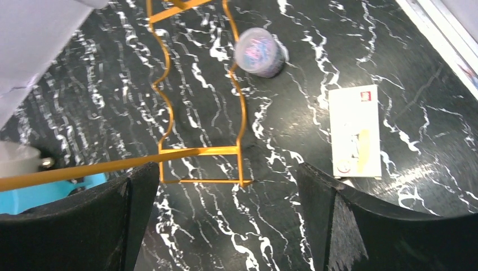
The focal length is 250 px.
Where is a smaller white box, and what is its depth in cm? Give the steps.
Pixel: (352, 101)
Endpoints: (352, 88), (357, 176)
Apparent size = √((357 - 352)² + (176 - 88)²) = 88 px
Real size ≈ 11.0 cm
Depth = focal length × real size / apparent size = 250 × 11.0 / 88 = 31.2 cm
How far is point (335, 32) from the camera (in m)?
0.34
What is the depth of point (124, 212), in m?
0.10
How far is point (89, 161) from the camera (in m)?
0.57
